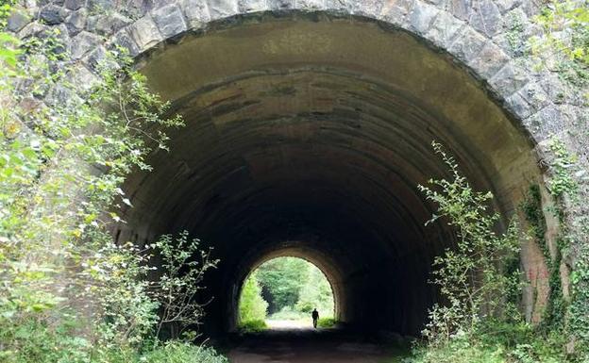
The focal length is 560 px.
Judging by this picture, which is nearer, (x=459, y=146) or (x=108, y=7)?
(x=108, y=7)

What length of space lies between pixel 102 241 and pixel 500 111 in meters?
5.16

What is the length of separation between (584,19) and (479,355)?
13.9ft

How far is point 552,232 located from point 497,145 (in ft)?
4.31

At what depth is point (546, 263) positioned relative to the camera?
6922mm

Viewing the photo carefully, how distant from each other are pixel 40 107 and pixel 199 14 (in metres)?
2.09

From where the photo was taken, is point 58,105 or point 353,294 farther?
point 353,294

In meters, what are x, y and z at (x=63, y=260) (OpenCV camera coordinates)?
(-2.58, 0.89, 6.25)

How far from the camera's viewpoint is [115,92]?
6.43 metres

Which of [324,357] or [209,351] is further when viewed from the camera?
[324,357]

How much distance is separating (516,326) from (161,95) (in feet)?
18.2

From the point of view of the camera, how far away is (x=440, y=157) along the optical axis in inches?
350

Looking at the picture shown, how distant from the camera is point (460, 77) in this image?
6.94 m

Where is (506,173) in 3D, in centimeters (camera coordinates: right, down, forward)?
(285, -10, 751)

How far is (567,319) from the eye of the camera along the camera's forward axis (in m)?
6.26

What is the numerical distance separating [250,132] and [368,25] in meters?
3.93

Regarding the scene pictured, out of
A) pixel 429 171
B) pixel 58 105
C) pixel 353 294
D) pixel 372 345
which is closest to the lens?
pixel 58 105

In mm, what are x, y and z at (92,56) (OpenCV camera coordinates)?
(-2372, -1471, 6539)

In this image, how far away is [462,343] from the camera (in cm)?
740

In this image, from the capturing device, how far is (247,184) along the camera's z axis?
42.1 feet

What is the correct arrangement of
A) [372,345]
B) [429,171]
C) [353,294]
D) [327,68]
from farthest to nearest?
[353,294], [372,345], [429,171], [327,68]

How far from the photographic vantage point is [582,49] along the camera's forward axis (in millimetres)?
6574

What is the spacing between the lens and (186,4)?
6.53 meters
